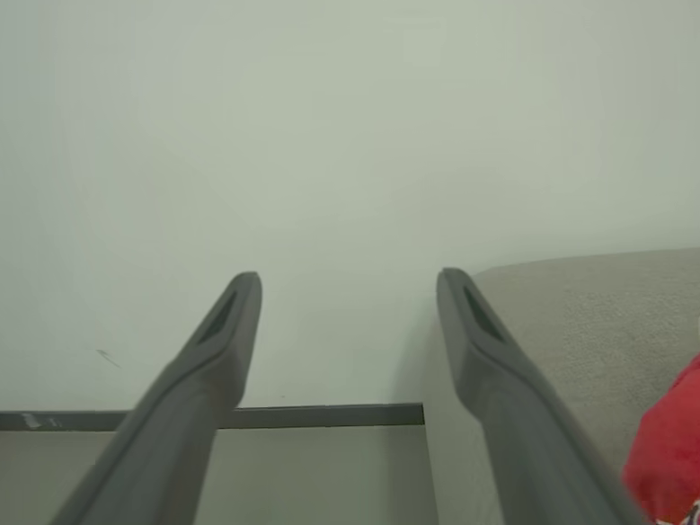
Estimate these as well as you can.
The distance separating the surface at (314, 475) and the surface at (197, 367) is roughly 670 mm.
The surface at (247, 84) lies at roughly 483 mm from the camera.
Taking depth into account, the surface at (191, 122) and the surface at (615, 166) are 484 mm apart.
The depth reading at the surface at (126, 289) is 630 mm.
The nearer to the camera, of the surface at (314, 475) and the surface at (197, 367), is the surface at (197, 367).
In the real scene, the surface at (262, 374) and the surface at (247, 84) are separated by 435 mm, point to point.
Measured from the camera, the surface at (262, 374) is 702 mm away.
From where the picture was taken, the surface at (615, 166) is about 509 mm away.
